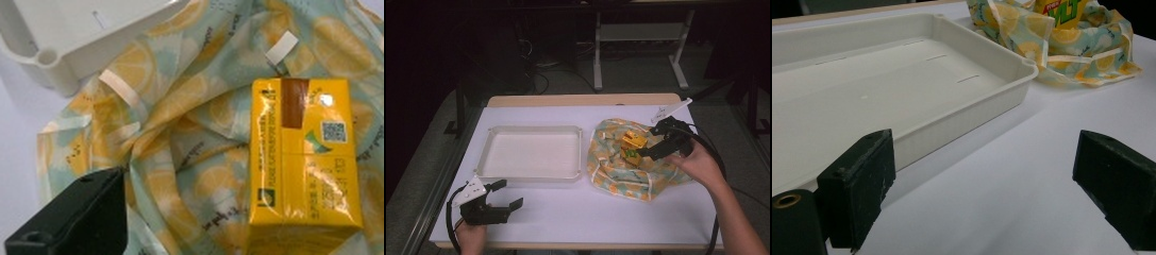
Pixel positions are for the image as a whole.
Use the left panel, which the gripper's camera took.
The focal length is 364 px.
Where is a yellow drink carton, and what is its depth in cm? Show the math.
Pixel: (304, 174)
Edge pixels: (251, 173), (358, 173)
Span in the image = 358 − 251 = 107 px
Physical span ≈ 3.9 cm
Distance = focal length × physical span / span in the image = 364 × 3.9 / 107 = 13.3 cm
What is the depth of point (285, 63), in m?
0.249
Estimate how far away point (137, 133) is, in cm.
20.8
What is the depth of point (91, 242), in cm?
7.5
